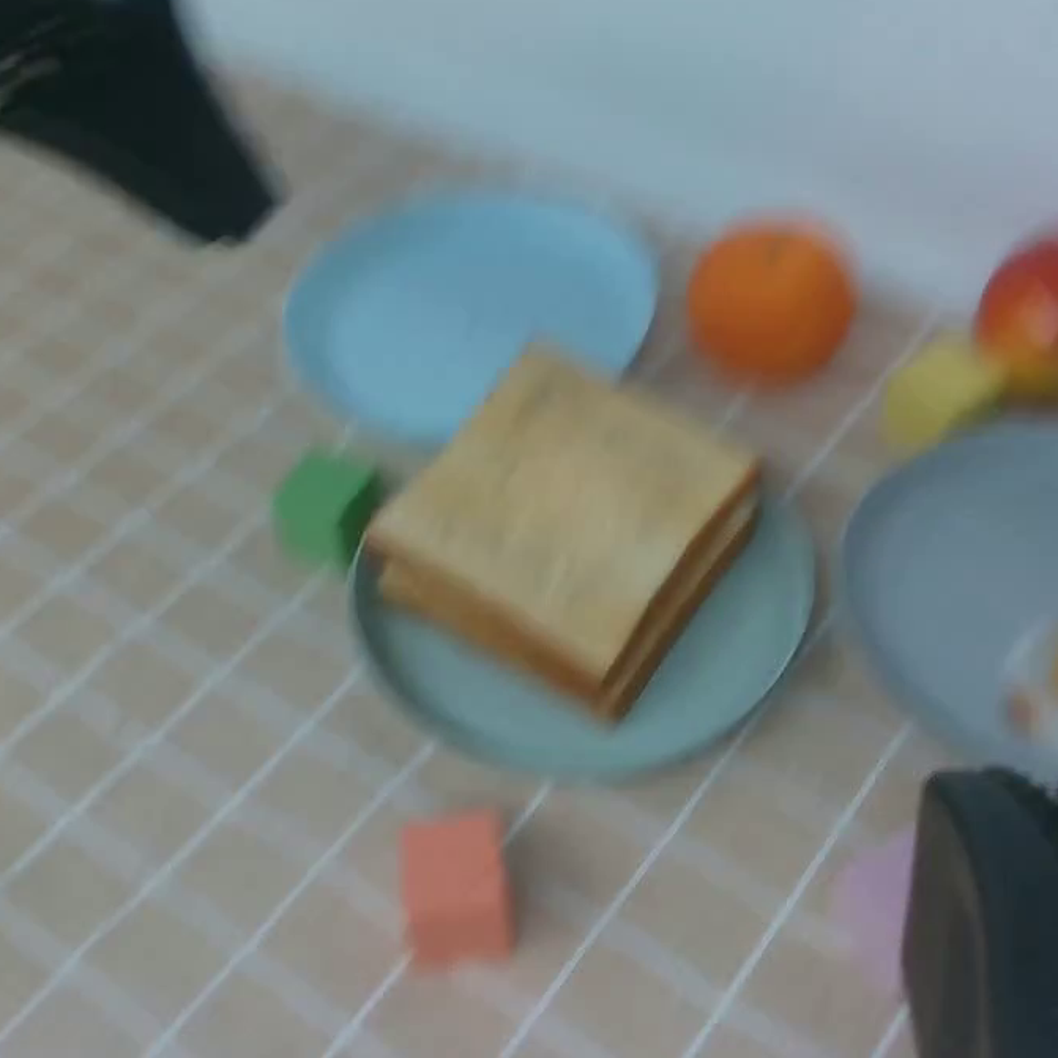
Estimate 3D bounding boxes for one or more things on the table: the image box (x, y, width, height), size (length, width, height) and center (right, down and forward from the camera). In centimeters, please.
1. orange block: [399, 809, 117, 159], [4.0, 3.6, 3.4], [-2.4, 12.6, 49.0] cm
2. yellow block: [883, 336, 121, 120], [4.2, 3.7, 3.6], [18.0, -5.3, 63.7] cm

